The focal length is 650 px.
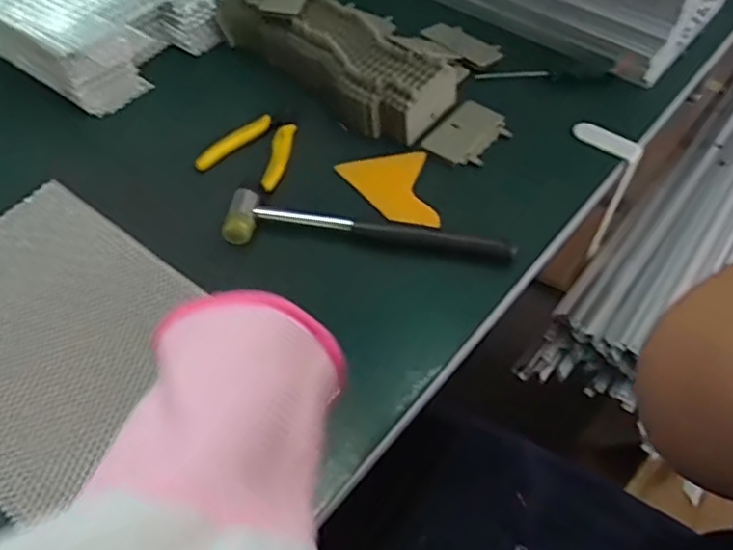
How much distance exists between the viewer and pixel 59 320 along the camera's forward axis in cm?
49.0

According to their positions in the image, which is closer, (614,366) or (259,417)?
(259,417)

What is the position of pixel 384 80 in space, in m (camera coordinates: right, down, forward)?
(0.015, -0.179, 0.601)

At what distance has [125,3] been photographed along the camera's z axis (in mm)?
646

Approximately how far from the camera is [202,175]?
589 millimetres

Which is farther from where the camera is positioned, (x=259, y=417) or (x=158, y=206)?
(x=158, y=206)

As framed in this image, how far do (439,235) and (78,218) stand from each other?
30.6cm

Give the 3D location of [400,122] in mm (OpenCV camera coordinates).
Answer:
(30, -140, 600)

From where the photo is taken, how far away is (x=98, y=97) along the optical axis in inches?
24.46

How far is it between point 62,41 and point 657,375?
1.896ft

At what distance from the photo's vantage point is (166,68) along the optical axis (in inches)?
26.86

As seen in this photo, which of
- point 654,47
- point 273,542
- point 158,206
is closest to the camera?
point 273,542

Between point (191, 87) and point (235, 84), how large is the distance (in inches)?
1.85

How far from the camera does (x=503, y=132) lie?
25.05 inches

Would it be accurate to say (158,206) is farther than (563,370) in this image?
No

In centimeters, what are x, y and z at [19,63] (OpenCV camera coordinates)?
(-36.8, -22.5, 65.8)

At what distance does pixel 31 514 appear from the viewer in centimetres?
39.1

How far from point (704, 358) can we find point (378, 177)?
35.3cm

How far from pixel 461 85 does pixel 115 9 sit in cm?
35.9

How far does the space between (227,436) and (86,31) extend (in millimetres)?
584

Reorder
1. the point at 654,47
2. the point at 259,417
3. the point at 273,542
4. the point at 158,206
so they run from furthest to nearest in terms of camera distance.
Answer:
the point at 654,47, the point at 158,206, the point at 259,417, the point at 273,542

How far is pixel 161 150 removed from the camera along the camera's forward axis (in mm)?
606

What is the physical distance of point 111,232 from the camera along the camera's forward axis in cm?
53.2
